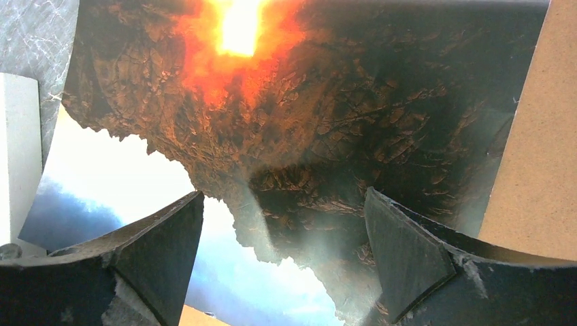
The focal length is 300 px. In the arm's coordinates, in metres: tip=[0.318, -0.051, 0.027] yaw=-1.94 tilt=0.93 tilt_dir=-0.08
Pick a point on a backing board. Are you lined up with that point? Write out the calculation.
Backing board: pixel (544, 136)
Going straight down, the gripper lands at: (298, 192)
Offset right in the picture ≈ 0.114 m
Offset up in the picture ≈ 0.029 m
Picture right, in the arm's axes = (cos(yaw), sin(yaw)) = (cos(-1.94), sin(-1.94)) = (-0.361, -0.933)
Picture up, in the arm's axes = (-sin(yaw), cos(yaw)) = (0.933, -0.361)
Move = offset right × picture right + offset up × picture up = 0.114 × (-0.361, -0.933) + 0.029 × (0.933, -0.361) = (-0.014, -0.117) m
New position = tip + move = (0.318, -0.051) + (-0.014, -0.117) = (0.304, -0.168) m
Length of the move = √((-0.014)² + (-0.117)²) = 0.118 m
Lined up (within 0.02 m)? 0.118 ≥ 0.02, so no
